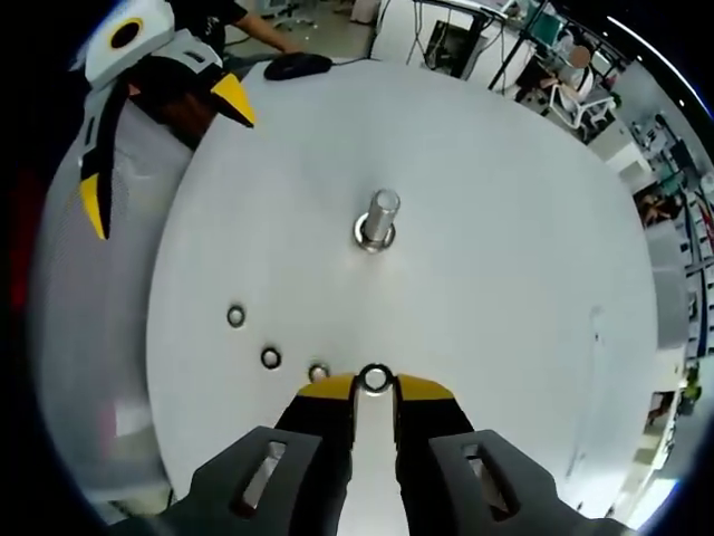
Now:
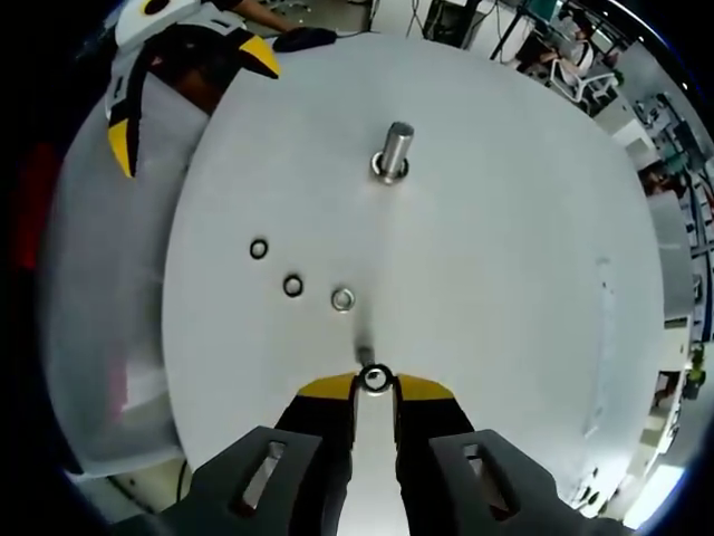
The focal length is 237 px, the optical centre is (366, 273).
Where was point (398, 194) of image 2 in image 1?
[384, 264]
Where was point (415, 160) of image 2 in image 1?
[403, 225]
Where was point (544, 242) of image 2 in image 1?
[536, 304]
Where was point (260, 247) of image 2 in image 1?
[237, 314]
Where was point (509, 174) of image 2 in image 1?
[504, 231]
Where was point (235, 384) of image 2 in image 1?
[218, 441]
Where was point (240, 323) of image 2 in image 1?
[220, 387]
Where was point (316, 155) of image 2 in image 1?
[296, 214]
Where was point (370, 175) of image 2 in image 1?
[353, 243]
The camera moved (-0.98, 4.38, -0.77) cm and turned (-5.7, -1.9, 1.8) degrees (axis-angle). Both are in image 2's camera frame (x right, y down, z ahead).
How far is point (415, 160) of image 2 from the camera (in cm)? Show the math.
Same point in image 1: (403, 225)
Lens distortion: too large to triangulate
Depth by eye ~ 22.0 cm
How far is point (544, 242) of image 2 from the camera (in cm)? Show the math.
Same point in image 1: (536, 304)
Lens distortion: too large to triangulate
Depth by eye ~ 22.0 cm
